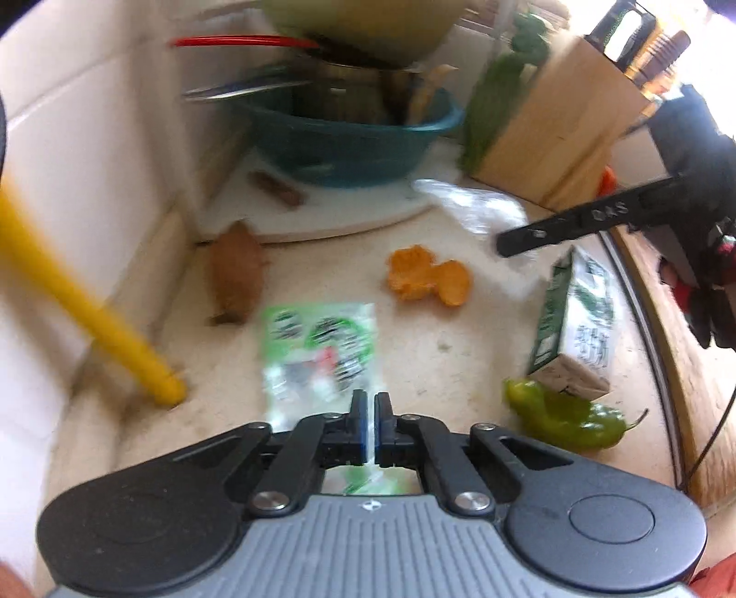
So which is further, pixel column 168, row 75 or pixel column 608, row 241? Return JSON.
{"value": "pixel column 608, row 241"}
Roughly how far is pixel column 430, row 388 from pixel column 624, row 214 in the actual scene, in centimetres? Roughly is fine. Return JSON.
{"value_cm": 16}
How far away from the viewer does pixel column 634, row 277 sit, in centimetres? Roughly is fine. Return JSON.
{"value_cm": 31}
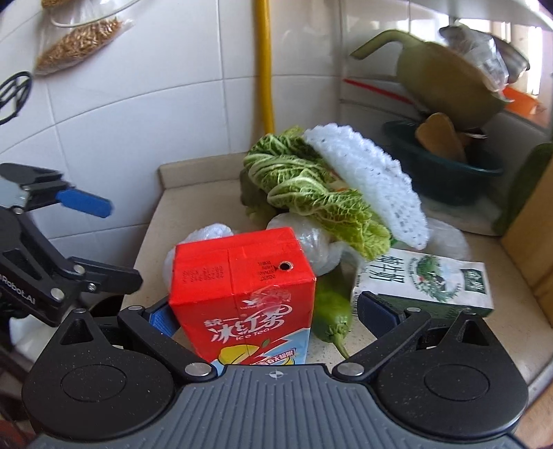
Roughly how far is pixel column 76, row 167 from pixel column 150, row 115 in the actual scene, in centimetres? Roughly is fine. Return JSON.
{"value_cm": 19}
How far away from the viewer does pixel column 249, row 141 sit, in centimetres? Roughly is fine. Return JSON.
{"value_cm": 41}
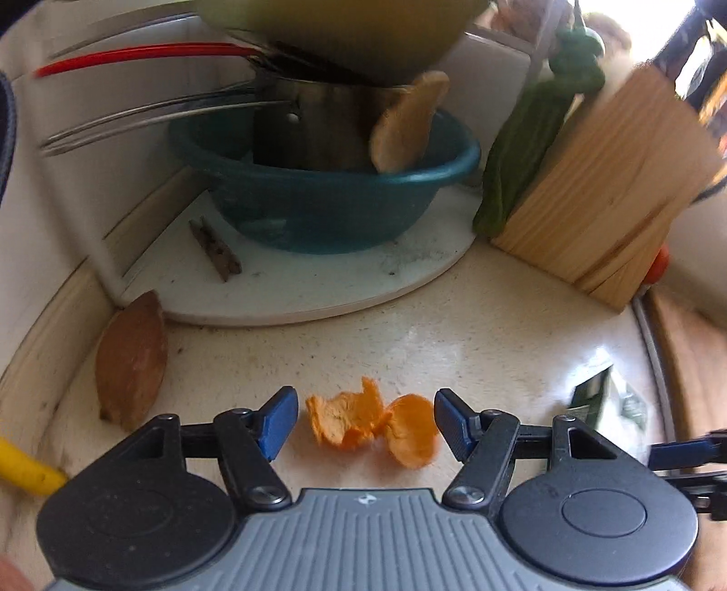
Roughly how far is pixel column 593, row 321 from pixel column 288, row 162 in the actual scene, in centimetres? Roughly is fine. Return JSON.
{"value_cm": 27}
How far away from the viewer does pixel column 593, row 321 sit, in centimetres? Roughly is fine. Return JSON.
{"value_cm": 25}
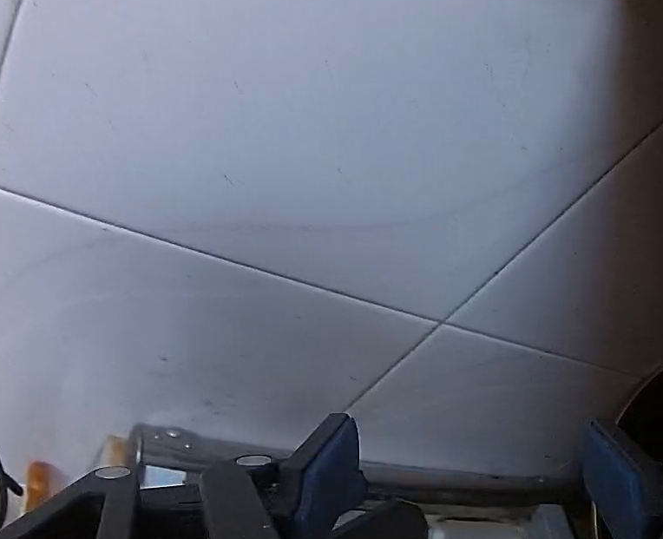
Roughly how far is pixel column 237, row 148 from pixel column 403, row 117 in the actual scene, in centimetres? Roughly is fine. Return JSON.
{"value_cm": 6}
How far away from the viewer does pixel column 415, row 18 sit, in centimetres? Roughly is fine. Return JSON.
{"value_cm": 20}
